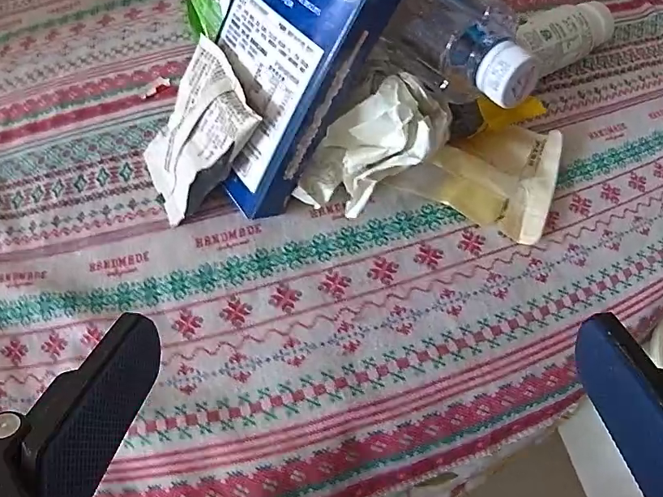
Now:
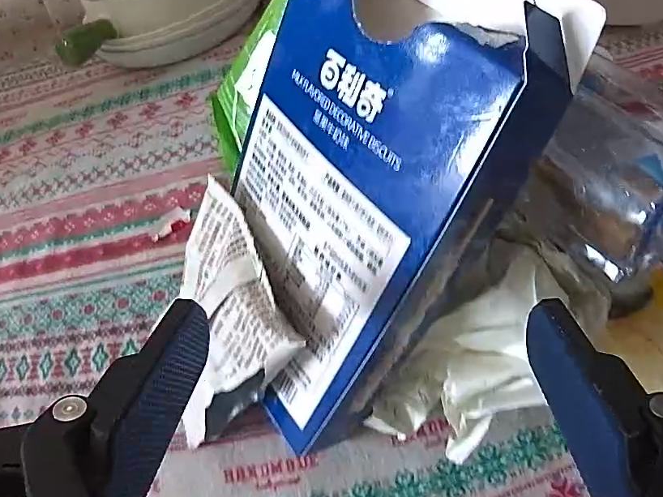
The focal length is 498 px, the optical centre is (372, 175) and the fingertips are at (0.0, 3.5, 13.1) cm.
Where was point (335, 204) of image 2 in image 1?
[283, 38]
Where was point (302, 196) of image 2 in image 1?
[263, 38]
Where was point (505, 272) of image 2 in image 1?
[379, 86]
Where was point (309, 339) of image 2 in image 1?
[263, 119]
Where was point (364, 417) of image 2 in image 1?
[293, 186]
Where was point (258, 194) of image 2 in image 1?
[233, 42]
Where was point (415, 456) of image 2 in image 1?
[326, 225]
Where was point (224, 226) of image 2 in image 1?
[209, 66]
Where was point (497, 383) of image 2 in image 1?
[377, 159]
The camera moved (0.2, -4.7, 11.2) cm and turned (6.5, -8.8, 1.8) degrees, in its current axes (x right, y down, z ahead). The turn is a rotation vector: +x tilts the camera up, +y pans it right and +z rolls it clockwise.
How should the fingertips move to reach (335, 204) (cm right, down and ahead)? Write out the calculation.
In image 1: (283, 38)
Lens distortion: small
Without the rotation = (283, 38) rotated by (-6.5, 8.8, -1.8) degrees = (358, 100)
Parallax in y = 100 - 204 = -104 px
Pixels from centre = 100 - 175 = -75 px
Depth = (focal length * move down - pixels from centre * move ahead) / parallax = (498 * (-4.7) - (-75) * 11.2) / (-104) = (-2340.6 - (-840)) / (-104) = -1500.6 / (-104) = 14.4 cm
Right of the camera = (x - centre x) * depth / focal length = (335 - 372) * 14.4 / 498 = -1.1 cm
Down from the camera = (y - centre y) * depth / focal length = (204 - 175) * 14.4 / 498 = 0.8 cm
From the fingertips = (right, down, depth) - fingertips = (-1.1, 0.8, 14.4) - (0.0, 3.5, 13.1) = (-1.1, -2.7, 1.3) cm
Between the fingers? no
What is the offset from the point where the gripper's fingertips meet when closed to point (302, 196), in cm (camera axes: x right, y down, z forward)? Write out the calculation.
In image 1: (263, 38)
Lens distortion: too large to triangulate
Depth ≈ 14.4 cm
Right of the camera = (x - centre x) * depth / focal length = (302 - 372) * 14.4 / 498 = -2.0 cm
Down from the camera = (y - centre y) * depth / focal length = (196 - 175) * 14.4 / 498 = 0.6 cm
From the fingertips = (right, down, depth) - fingertips = (-2.0, 0.6, 14.4) - (0.0, 3.5, 13.1) = (-2.0, -2.9, 1.3) cm
Between the fingers? no
